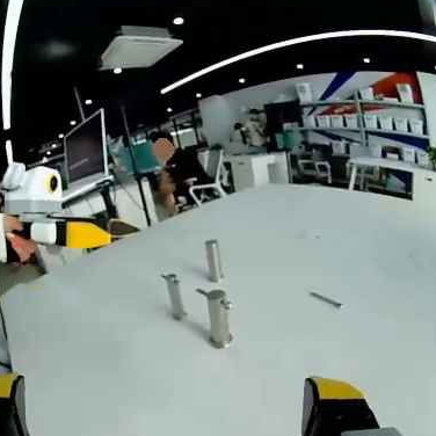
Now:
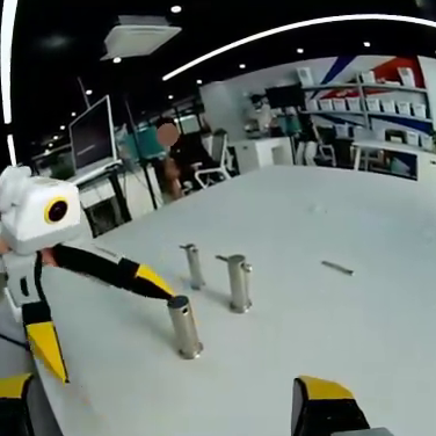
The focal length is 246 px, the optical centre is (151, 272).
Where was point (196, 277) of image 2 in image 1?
[177, 307]
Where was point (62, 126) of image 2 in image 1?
[60, 135]
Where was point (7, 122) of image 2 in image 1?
[6, 128]
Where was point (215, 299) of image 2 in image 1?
[195, 331]
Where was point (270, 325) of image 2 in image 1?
[249, 361]
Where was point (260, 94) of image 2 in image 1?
[258, 109]
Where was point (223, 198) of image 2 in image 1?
[213, 219]
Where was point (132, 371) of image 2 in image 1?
[108, 402]
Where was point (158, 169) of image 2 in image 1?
[153, 183]
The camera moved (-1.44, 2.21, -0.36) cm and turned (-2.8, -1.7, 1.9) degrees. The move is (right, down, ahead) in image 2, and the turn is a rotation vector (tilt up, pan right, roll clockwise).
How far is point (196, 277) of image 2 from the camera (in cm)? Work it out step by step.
In image 1: (177, 307)
Lens distortion: small
With the camera's turn undone = (177, 307) rotated by (2.8, 1.7, -1.9) degrees = (185, 294)
Disparity in y = 294 - 277 = 17 px
Pixels from centre = 294 - 272 = 22 px
Depth = (focal length * move down - pixels from centre * move ahead) / disparity = (246 * 2.21 - 22 * (-0.36)) / 17 = (543.66 - (-7.92)) / 17 = 551.58 / 17 = 32.4 cm
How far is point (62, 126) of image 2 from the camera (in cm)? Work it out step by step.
In image 1: (60, 135)
Lens distortion: too large to triangulate
Estimated depth ~ 408.2 cm
